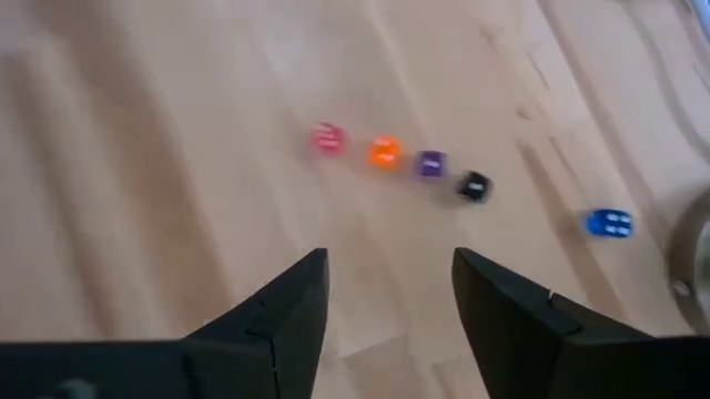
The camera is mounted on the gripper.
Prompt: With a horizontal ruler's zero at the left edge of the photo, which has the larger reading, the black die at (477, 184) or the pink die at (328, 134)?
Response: The black die

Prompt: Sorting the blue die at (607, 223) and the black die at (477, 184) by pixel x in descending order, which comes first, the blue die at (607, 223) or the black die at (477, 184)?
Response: The blue die

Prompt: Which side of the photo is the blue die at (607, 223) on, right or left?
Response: Right

